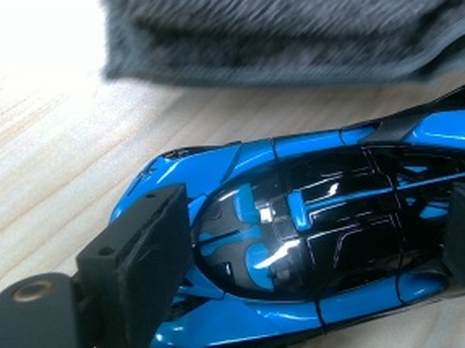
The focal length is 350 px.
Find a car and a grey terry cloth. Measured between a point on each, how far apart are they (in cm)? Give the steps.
Car: at (318, 206), depth ≈ 9.9 cm
Grey terry cloth: at (193, 36), depth ≈ 11.3 cm
Difference in the image plane ≈ 6.6 cm
Depth difference = 11.3 - 9.9 = 1.4 cm
Straight-line distance = sqrt(difference in the image plane^2 + depth difference^2) = sqrt(6.6^2 + 1.4^2) = 6.7 cm
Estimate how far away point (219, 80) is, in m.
0.124
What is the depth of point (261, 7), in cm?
10.9
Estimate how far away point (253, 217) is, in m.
0.106
